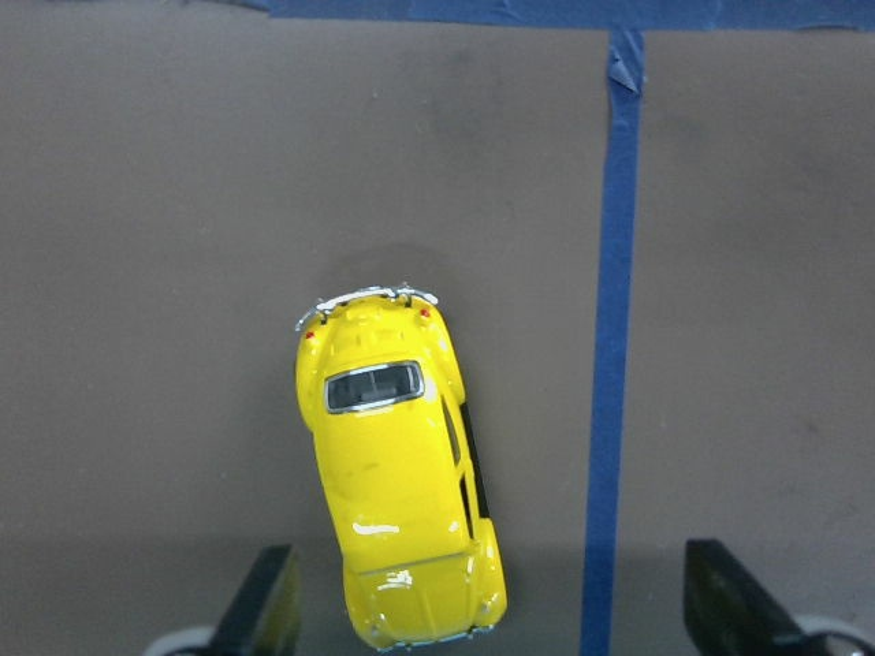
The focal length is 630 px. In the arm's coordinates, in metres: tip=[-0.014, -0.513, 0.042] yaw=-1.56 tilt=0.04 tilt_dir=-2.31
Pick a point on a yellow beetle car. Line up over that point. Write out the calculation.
Yellow beetle car: at (378, 379)
Spot straight below the gripper: (481, 527)
Offset right in the image: about -0.028 m
Offset up in the image: about 0.044 m
Image right, in the arm's axes = (cos(yaw), sin(yaw)) = (cos(-1.56), sin(-1.56)) = (0.011, -1.000)
Image up, in the arm's axes = (-sin(yaw), cos(yaw)) = (1.000, 0.011)
Move = offset right * image right + offset up * image up = -0.028 * (0.011, -1.000) + 0.044 * (1.000, 0.011) = (0.044, 0.028) m
Goal = tip + move = (-0.014, -0.513) + (0.044, 0.028) = (0.030, -0.485) m
Length of the move = sqrt(0.044^2 + 0.028^2) = 0.052 m
Already lined up (within 0.02 m)? 0.052 >= 0.02, so no
